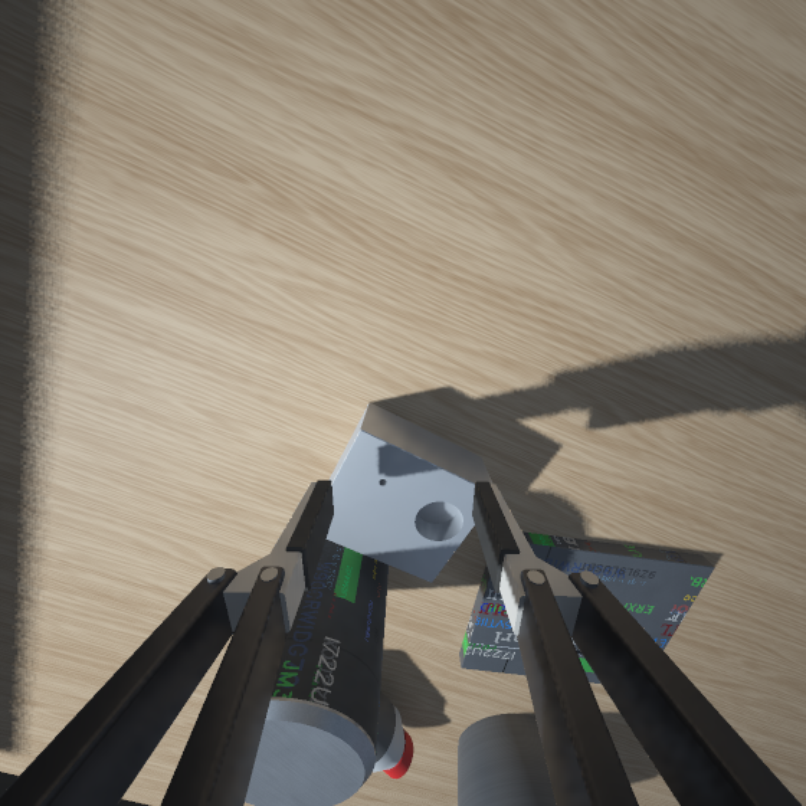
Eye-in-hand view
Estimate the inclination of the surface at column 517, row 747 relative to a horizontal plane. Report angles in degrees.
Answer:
82
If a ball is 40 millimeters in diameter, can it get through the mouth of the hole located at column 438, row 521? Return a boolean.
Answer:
false
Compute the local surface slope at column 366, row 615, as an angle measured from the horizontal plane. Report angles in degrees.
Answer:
90
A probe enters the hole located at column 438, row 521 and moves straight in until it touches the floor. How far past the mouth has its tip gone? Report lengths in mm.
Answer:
14
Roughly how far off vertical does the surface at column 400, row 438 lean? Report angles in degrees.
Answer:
0
